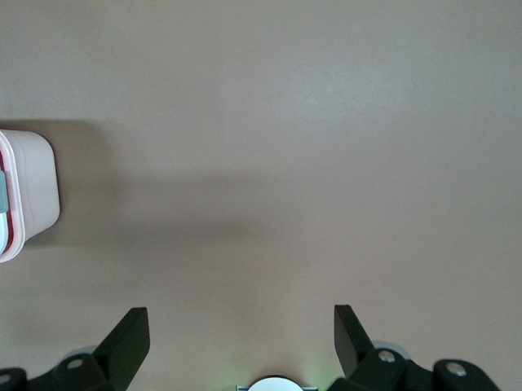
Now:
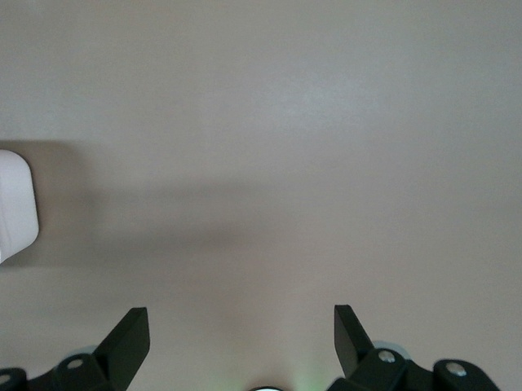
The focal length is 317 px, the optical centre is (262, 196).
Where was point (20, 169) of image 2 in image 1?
[44, 150]
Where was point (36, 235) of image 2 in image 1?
[57, 216]
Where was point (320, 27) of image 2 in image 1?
[347, 16]
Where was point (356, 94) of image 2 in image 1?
[381, 86]
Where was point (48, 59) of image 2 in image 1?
[74, 43]
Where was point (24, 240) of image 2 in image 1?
[45, 221]
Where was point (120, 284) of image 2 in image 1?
[136, 268]
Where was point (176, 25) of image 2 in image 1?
[201, 11]
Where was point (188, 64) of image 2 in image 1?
[212, 51]
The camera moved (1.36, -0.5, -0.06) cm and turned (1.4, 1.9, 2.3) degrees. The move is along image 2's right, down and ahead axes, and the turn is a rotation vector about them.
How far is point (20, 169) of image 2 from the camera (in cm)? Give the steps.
Match in image 1: (44, 150)
Lens distortion: small
Without the rotation = (44, 150) rotated by (-1.4, -1.9, -2.3) degrees = (27, 166)
Disparity in x = 27 - 20 = 7 px, too small to triangulate
Depth by eye ≈ 57.4 cm
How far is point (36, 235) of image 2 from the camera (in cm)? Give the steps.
Match in image 1: (57, 216)
Lens distortion: small
Without the rotation = (57, 216) rotated by (-1.4, -1.9, -2.3) degrees = (42, 233)
Disparity in x = 42 - 36 = 6 px, too small to triangulate
Depth by eye ≈ 62.3 cm
